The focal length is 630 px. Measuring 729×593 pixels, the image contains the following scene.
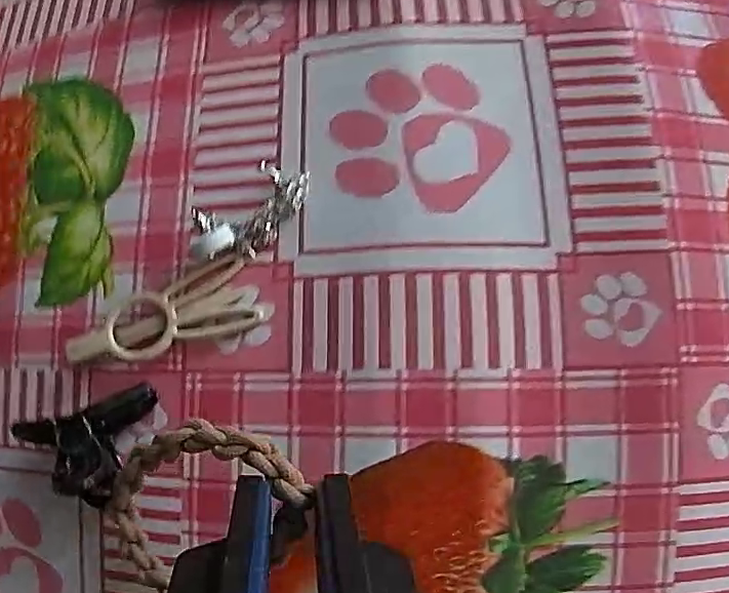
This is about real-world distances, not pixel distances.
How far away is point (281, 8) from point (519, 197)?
0.311ft

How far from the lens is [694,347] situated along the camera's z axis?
0.470 feet

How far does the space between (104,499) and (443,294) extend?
0.344 feet

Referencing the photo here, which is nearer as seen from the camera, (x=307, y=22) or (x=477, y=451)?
(x=477, y=451)

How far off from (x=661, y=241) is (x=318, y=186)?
0.092m

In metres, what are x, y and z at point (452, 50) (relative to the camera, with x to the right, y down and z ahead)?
(0.026, -0.070, 0.170)

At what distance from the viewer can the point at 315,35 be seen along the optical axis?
0.586 ft

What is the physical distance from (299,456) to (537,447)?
0.193 feet

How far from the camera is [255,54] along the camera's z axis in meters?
0.181

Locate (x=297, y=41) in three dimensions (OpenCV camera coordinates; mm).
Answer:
(-18, -77, 179)

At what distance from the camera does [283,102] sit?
175mm

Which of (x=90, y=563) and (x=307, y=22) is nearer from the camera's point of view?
(x=90, y=563)

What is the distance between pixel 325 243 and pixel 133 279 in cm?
5.6

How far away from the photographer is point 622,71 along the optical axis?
6.34 inches

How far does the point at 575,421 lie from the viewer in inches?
5.72

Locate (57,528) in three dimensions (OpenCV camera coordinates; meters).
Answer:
(-0.088, 0.067, 0.158)

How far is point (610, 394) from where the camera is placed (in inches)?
5.71

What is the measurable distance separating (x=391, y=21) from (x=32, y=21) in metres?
0.139

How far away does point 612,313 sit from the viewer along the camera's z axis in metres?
0.149

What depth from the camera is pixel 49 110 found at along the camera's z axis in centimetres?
18.9
